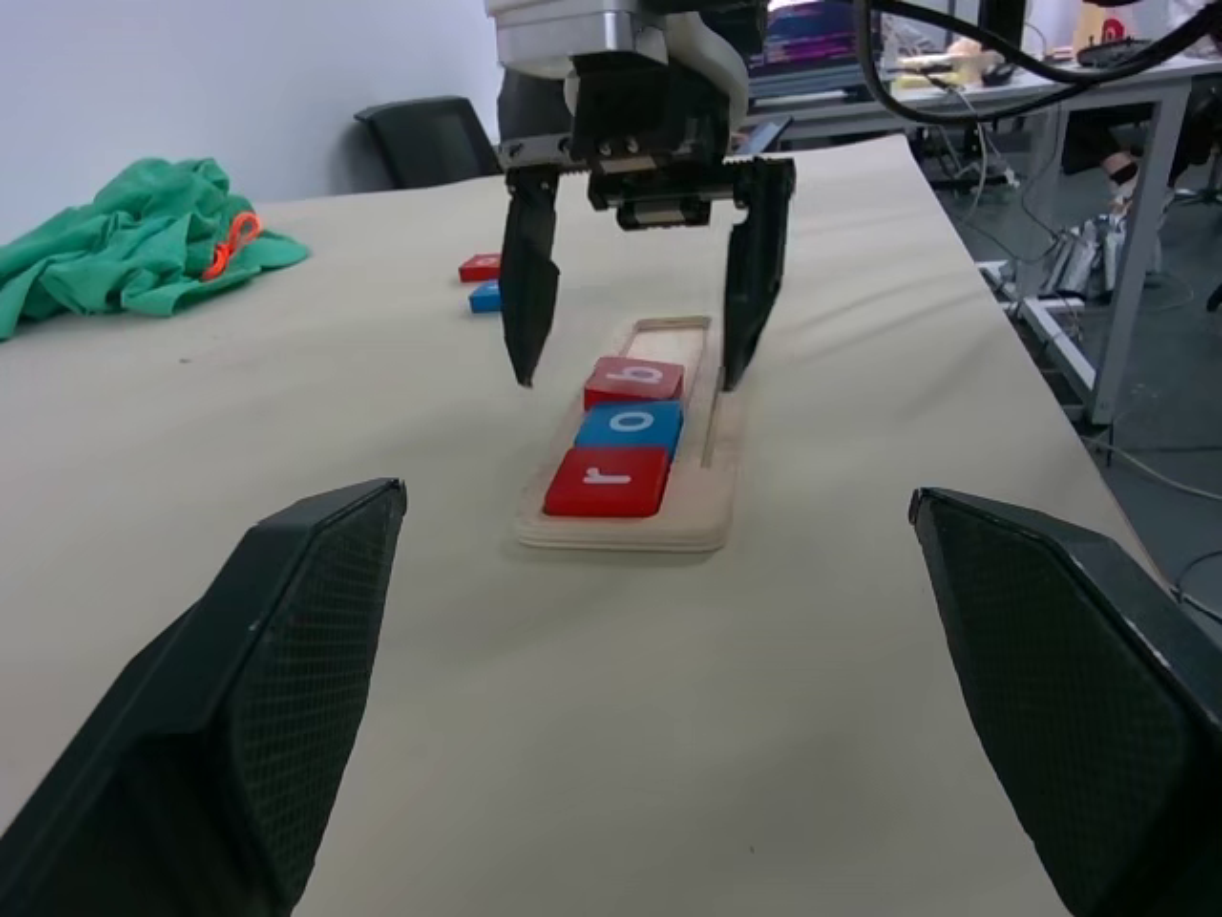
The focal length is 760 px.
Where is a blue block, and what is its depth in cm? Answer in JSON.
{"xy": [631, 421], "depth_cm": 22.7}
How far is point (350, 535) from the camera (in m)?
0.080
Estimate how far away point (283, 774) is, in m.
0.064
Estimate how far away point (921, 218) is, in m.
0.424
